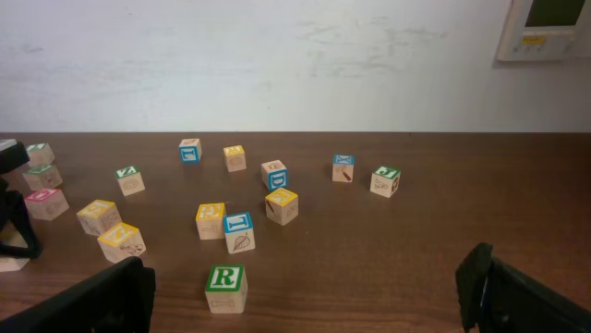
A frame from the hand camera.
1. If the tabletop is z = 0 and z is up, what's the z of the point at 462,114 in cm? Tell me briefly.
Its height is 3.7 centimeters.
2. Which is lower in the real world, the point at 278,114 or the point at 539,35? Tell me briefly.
It's the point at 278,114.
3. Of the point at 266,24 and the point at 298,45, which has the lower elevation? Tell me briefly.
It's the point at 298,45.
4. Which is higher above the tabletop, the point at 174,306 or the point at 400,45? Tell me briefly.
It's the point at 400,45.
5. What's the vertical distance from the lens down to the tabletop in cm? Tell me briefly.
The camera is at 24.9 centimeters.
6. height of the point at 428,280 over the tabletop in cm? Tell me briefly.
Its height is 0.0 centimeters.
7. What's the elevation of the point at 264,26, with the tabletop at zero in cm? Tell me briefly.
Its height is 20.4 centimeters.
